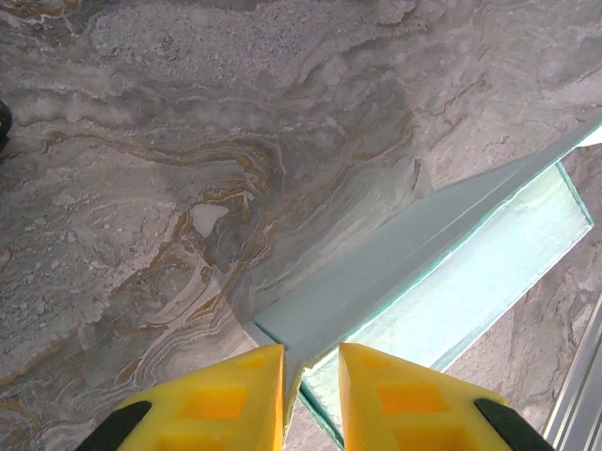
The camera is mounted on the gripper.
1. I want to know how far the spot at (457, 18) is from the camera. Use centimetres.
29.3
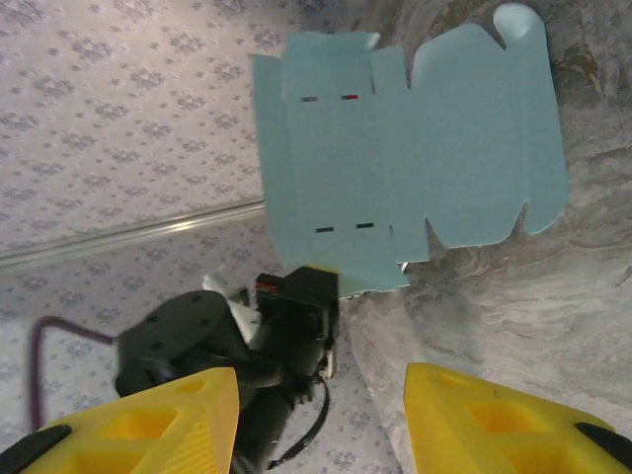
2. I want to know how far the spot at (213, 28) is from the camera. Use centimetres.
57.6
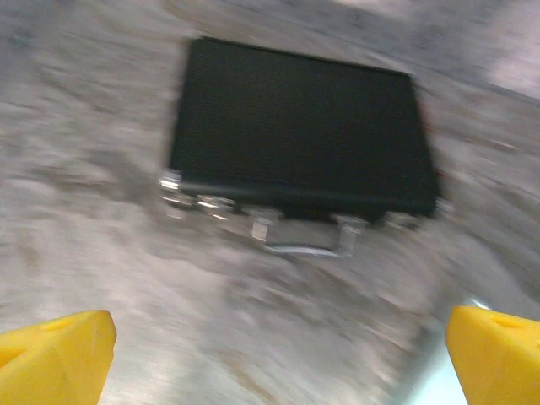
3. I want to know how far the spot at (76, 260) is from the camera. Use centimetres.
31.2
